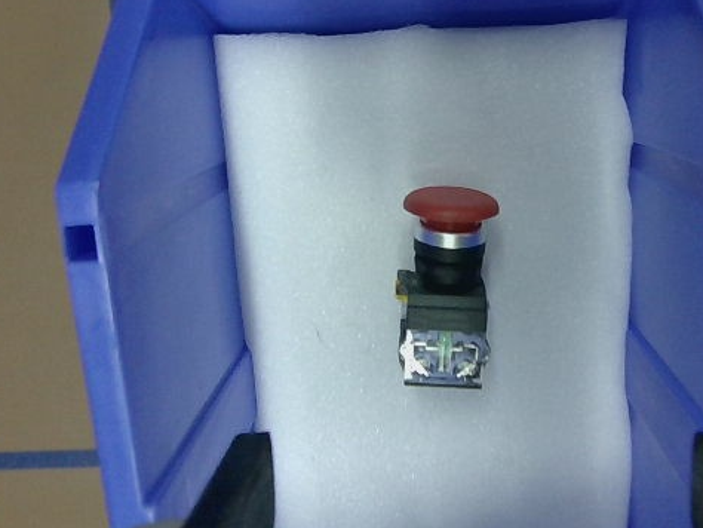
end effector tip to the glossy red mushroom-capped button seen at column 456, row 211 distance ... 0.116 m
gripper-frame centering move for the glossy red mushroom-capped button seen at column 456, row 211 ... left: 0.005 m and up: 0.041 m
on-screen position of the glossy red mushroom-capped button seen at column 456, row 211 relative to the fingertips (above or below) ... above
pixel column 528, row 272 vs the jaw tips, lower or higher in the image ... higher
